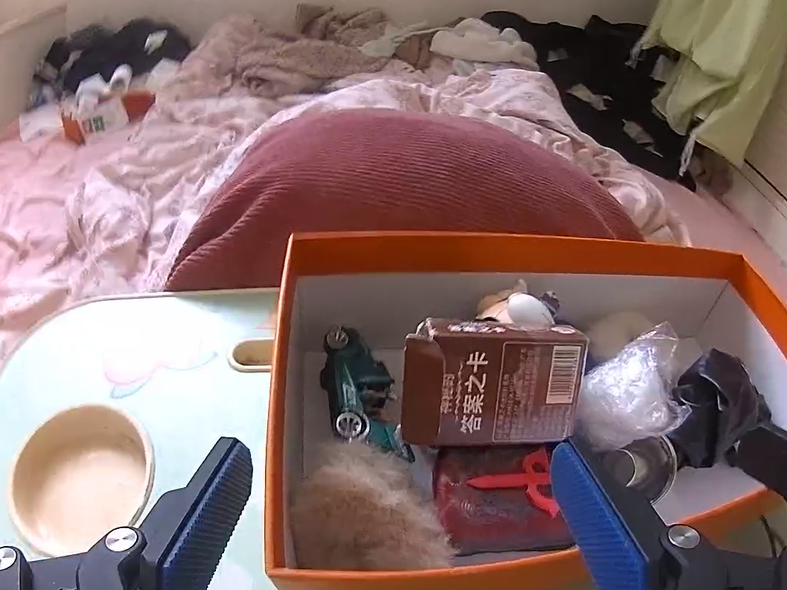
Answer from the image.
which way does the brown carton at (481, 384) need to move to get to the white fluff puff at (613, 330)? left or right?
right

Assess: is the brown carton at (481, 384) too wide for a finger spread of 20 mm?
yep

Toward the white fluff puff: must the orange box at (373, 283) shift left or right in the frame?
right

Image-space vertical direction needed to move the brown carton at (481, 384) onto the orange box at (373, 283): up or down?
up

